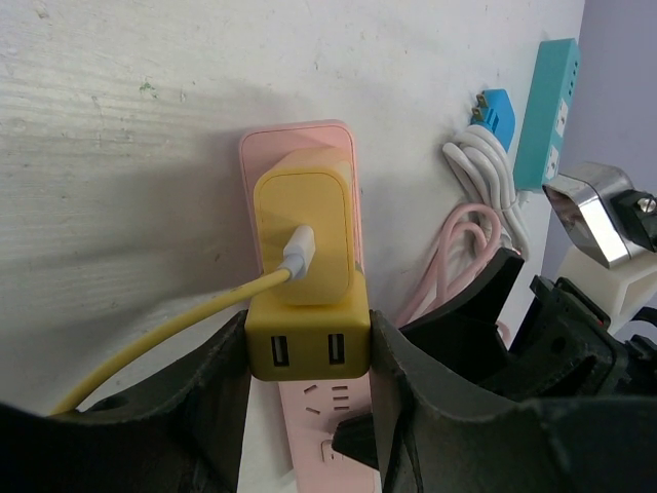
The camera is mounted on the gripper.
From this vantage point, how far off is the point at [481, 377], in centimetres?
22.9 cm
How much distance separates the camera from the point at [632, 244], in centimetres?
17.3 cm
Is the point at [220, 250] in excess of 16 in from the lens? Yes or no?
no
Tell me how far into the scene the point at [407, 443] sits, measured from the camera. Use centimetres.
7.9 cm
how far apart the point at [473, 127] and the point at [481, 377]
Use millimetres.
180 mm
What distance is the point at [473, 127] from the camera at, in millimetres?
299 mm
